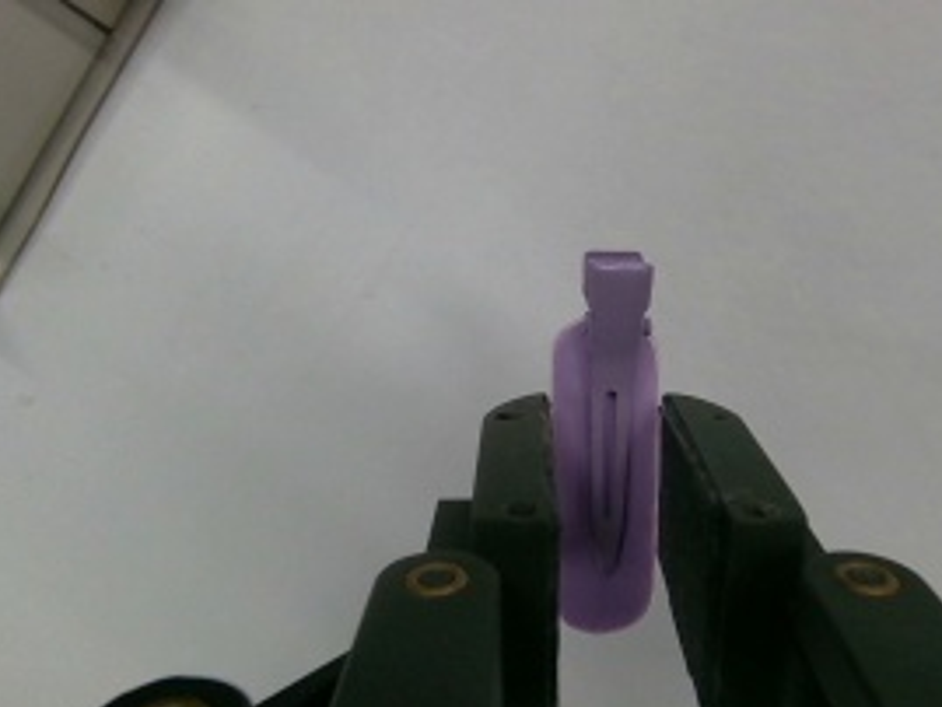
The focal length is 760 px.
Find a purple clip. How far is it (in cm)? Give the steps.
Pixel: (604, 376)
Endpoints: (605, 253), (605, 631)
Apparent size = 631 - 253 = 378 px
True size: about 4.9 cm
Depth = focal length * true size / apparent size = 760 * 4.9 / 378 = 9.9 cm
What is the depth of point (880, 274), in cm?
15.1
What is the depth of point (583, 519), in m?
0.098
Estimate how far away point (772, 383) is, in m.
0.153
